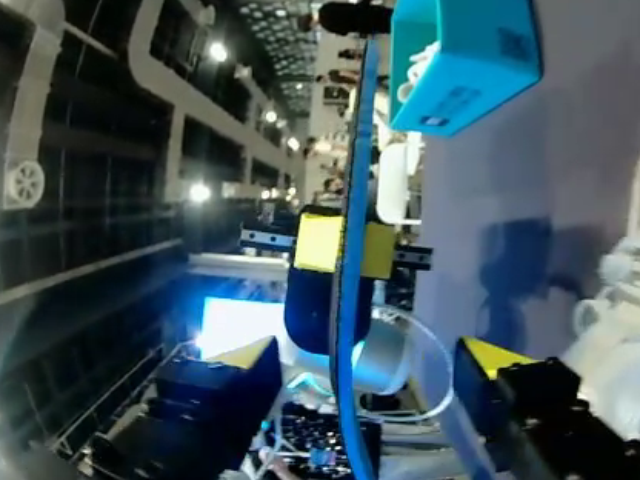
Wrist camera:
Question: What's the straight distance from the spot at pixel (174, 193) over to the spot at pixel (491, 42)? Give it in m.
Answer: Approx. 7.23 m.

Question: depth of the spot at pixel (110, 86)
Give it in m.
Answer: Approx. 4.30 m.

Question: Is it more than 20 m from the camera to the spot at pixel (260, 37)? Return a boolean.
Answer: False

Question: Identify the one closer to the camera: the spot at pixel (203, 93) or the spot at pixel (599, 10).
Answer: The spot at pixel (599, 10).

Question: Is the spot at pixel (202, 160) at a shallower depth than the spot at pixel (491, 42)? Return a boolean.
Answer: False

